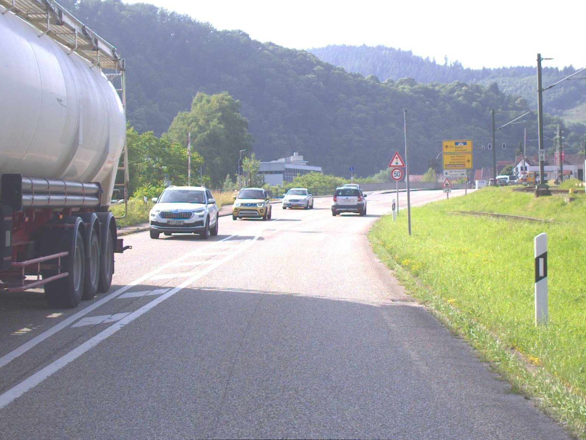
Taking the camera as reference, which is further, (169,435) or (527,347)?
(527,347)

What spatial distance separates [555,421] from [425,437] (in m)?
1.21

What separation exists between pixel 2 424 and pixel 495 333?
19.2 feet

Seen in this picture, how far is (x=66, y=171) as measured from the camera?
54.7ft

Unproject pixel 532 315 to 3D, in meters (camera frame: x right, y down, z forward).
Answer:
(2.39, 0.95, 12.57)

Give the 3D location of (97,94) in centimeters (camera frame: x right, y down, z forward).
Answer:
(-267, -170, 1710)

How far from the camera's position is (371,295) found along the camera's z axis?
18.2 meters

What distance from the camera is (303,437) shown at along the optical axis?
25.5 feet

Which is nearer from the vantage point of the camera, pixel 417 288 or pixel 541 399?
pixel 541 399

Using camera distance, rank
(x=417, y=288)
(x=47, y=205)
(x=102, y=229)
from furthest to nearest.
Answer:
(x=417, y=288), (x=102, y=229), (x=47, y=205)

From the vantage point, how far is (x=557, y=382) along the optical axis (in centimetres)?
941

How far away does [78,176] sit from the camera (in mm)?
16866

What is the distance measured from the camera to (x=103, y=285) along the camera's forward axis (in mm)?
18192

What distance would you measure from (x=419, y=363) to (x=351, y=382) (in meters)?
1.20

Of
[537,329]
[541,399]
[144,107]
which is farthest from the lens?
[144,107]

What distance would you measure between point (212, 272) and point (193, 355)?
36.7 feet

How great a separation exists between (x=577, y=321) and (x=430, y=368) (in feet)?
7.68

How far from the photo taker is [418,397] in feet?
30.8

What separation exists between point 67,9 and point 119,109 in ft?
11.1

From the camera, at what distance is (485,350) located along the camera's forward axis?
38.8 feet

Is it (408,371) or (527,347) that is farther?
(527,347)

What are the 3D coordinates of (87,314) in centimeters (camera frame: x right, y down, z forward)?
(-245, 112, 1498)

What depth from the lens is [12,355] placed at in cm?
1132
